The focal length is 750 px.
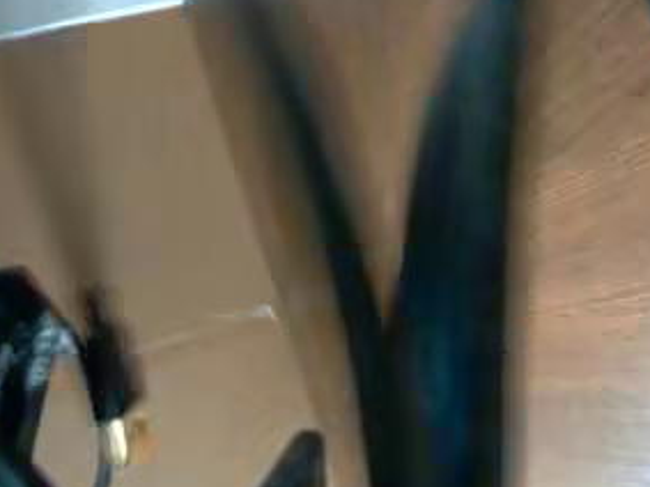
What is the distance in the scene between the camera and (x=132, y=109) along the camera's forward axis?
95.1 centimetres

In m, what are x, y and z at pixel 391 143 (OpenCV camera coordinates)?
(0.043, -0.063, 0.466)

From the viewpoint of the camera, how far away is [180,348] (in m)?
0.91

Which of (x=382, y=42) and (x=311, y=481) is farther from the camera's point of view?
(x=382, y=42)

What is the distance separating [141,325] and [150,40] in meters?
0.37

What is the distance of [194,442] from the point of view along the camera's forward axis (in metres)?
0.89

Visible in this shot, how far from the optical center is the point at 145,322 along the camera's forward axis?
905 millimetres

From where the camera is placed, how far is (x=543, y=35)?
293 mm

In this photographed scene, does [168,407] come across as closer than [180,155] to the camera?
Yes

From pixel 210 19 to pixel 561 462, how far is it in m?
0.65

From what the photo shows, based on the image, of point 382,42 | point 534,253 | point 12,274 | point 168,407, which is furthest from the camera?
point 168,407

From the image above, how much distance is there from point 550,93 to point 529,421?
18.7cm

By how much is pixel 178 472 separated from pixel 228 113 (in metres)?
0.42

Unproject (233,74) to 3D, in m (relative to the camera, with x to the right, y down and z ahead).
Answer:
(-0.100, -0.187, 0.828)

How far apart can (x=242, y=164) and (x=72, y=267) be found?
0.23 metres

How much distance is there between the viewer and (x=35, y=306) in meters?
0.14

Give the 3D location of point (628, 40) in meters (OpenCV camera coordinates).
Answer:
(0.105, -0.071, 0.249)

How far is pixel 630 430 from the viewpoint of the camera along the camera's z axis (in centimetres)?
31.3

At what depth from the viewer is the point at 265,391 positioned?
92.4 cm

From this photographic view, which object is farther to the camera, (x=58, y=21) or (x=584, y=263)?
(x=58, y=21)

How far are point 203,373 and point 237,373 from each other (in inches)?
1.61

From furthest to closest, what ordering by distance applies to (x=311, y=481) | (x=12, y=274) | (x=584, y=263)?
(x=584, y=263)
(x=12, y=274)
(x=311, y=481)

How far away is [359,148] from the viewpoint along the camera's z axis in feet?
1.71
